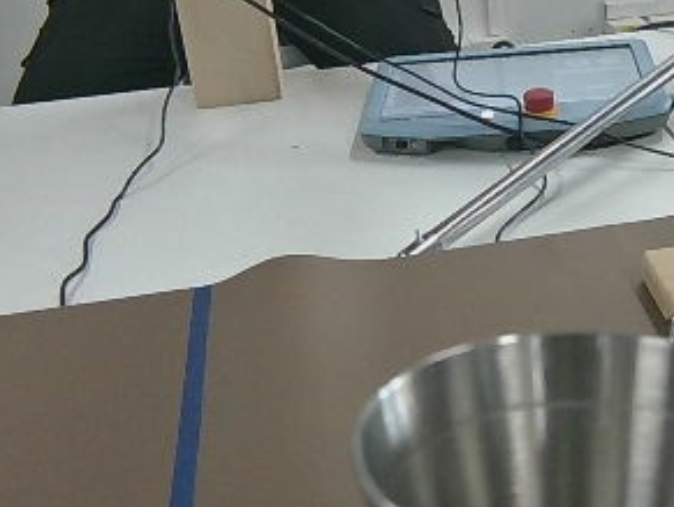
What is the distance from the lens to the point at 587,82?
1.062 m

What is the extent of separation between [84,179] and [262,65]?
240 mm

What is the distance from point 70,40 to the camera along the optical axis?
4.736ft

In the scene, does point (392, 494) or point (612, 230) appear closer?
point (392, 494)

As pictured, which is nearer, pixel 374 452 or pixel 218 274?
pixel 374 452

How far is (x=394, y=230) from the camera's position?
884 mm

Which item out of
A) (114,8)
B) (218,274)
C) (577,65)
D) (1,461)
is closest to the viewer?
(1,461)

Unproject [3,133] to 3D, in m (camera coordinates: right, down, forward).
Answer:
(-0.353, -0.130, 1.212)

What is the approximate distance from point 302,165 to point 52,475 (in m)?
0.577

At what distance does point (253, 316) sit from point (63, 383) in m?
0.098

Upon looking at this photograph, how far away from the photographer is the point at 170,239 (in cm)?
92.7

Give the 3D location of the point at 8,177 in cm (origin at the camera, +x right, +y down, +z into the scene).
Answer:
(-31.3, -7.5, 109.4)

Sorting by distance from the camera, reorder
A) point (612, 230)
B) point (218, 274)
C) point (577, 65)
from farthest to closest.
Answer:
point (577, 65), point (218, 274), point (612, 230)

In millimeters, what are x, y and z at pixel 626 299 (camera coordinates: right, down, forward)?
(151, 25, 551)

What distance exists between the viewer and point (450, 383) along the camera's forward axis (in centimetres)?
25.8

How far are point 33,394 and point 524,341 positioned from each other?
1.151 ft

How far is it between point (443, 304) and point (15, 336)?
0.747 ft

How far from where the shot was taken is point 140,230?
3.113 feet

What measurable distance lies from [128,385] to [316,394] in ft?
0.314

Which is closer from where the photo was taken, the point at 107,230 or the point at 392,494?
the point at 392,494

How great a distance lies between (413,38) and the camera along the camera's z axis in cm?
138.4

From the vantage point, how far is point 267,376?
536 mm

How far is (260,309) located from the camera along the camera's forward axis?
59.3 centimetres
